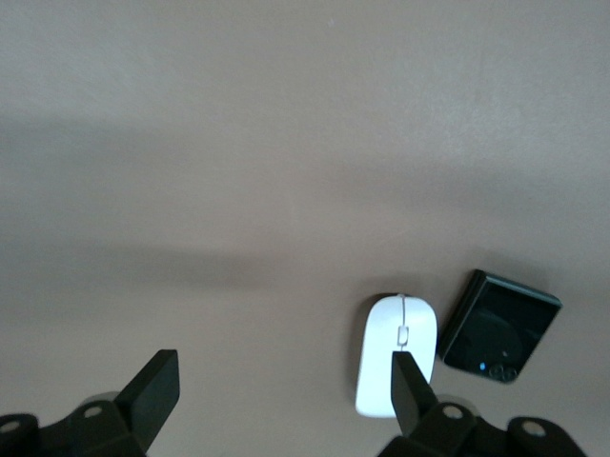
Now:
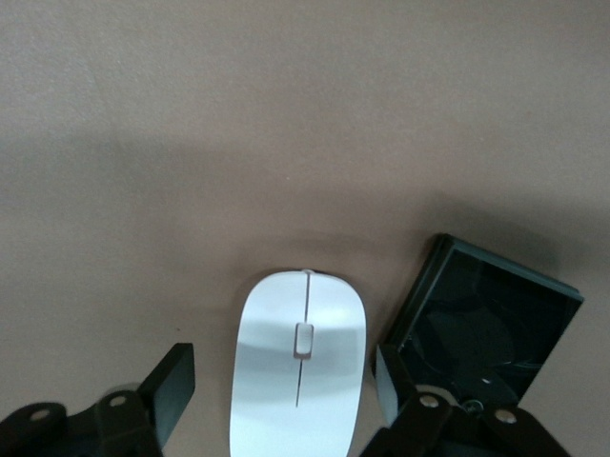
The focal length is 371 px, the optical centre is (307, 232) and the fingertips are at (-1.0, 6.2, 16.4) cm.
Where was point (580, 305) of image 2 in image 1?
[560, 309]
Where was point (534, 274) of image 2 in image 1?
[532, 292]
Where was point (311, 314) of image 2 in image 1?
[406, 321]
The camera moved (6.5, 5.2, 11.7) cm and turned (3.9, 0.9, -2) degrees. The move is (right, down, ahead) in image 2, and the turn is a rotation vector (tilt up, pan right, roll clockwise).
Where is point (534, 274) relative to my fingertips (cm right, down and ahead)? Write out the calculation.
Same point in image 1: (532, 292)
Lens distortion: small
Without the rotation = (532, 292) rotated by (-3.9, -0.9, 2) degrees = (525, 325)
Parallax in y = 325 - 274 = 51 px
Pixels from centre = 325 - 232 = 93 px
Depth = (focal length * move down - pixels from centre * move ahead) / parallax = (371 * 5.2 - 93 * 11.7) / 51 = (1929.2 - 1088.1) / 51 = 841.1 / 51 = 16.5 cm
Right of the camera = (x - centre x) * depth / focal length = (534 - 307) * 16.5 / 371 = 10.1 cm
Down from the camera = (y - centre y) * depth / focal length = (274 - 232) * 16.5 / 371 = 1.9 cm
From the fingertips = (right, down, depth) - fingertips = (10.1, 1.9, 16.5) - (-1.0, 6.2, 16.4) = (11.1, -4.3, 0.1) cm
Is that point where the fingertips would close? no
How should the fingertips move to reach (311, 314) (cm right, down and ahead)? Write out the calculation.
Same point in image 1: (406, 321)
Lens distortion: small
Without the rotation = (406, 321) rotated by (-3.9, -0.9, 2) degrees = (398, 351)
Parallax in x = 398 - 311 = 87 px
Pixels from centre = 398 - 307 = 91 px
Depth = (focal length * move right - pixels from centre * move ahead) / parallax = (371 * 6.5 - 91 * 11.7) / 87 = (2411.5 - 1064.7) / 87 = 1346.8 / 87 = 15.5 cm
Right of the camera = (x - centre x) * depth / focal length = (311 - 307) * 15.5 / 371 = 0.2 cm
Down from the camera = (y - centre y) * depth / focal length = (314 - 232) * 15.5 / 371 = 3.4 cm
From the fingertips = (right, down, depth) - fingertips = (0.2, 3.4, 15.5) - (-1.0, 6.2, 16.4) = (1.2, -2.8, -0.9) cm
Is that point where the fingertips would close? no
